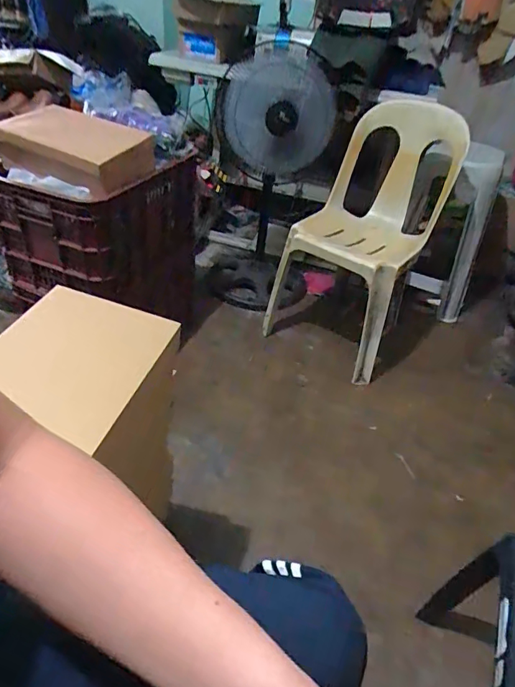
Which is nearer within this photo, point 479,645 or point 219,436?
point 479,645

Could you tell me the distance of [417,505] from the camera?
4.043 ft

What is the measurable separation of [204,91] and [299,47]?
46.6 cm

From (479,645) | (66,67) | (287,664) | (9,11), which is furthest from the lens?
(9,11)

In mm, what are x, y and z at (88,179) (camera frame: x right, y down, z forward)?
(-366, -355, 1007)

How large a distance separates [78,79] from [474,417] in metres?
1.790

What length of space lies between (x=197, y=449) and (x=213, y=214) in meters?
1.153

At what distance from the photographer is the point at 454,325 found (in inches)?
70.17

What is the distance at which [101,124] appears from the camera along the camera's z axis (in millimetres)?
1164

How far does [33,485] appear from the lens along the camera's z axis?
30.9cm

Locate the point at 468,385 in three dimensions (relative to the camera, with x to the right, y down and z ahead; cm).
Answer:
(70.5, 14.1, 155.5)

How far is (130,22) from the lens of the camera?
1.923 m

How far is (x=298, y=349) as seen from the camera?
1.647 metres

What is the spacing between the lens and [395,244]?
4.847ft

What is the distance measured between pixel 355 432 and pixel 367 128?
3.095ft

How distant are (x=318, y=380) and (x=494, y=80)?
1.602 metres

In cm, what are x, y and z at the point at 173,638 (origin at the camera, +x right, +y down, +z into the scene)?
(-5.0, 17.6, 27.7)

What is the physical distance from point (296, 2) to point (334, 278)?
92.5 cm

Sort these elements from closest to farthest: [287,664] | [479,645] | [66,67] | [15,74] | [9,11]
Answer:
[287,664] → [479,645] → [15,74] → [66,67] → [9,11]

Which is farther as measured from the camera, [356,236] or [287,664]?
[356,236]

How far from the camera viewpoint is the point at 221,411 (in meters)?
1.428

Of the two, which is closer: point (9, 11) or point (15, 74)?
point (15, 74)

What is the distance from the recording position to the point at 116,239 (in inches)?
41.45
